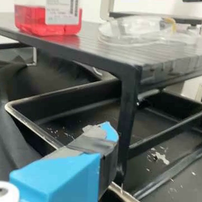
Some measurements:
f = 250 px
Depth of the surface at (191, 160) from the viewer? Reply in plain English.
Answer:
Roughly 13.4 in from the viewpoint.
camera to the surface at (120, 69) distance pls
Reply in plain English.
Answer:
I'd say 7.9 in.
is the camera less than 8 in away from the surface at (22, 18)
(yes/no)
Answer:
No.
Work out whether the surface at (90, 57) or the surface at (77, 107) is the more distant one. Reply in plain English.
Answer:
The surface at (77, 107) lies farther out.
